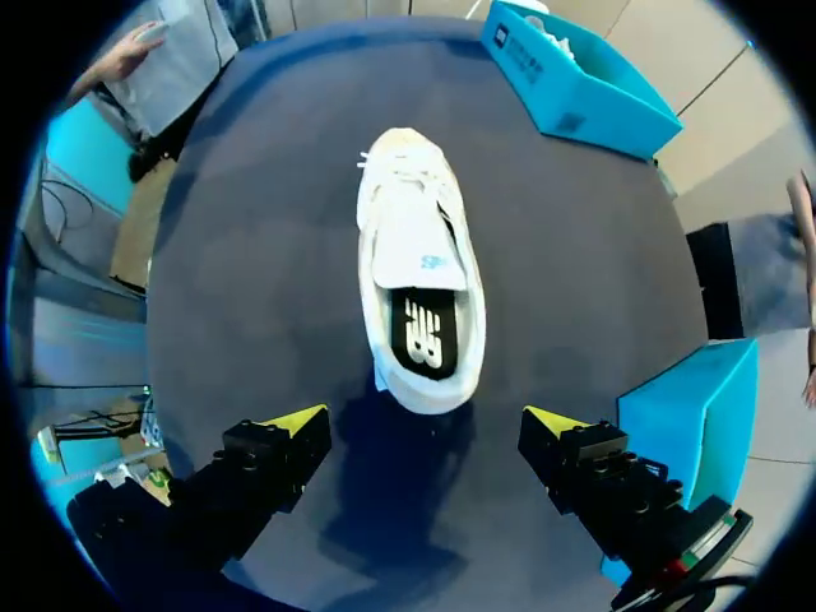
The dark insole or the white shoe: which one is farther away from the camera?
[A] the dark insole
[B] the white shoe

A

How wide is the white shoe from the gripper's point of view?
[A] 8.5 cm
[B] 15.3 cm

A

Please compute the straight-line distance between the white shoe at (421, 283) and the dark insole at (423, 313).
[A] 5.8 cm
[B] 20.2 cm
[C] 37.4 cm
[D] 10.9 cm

A

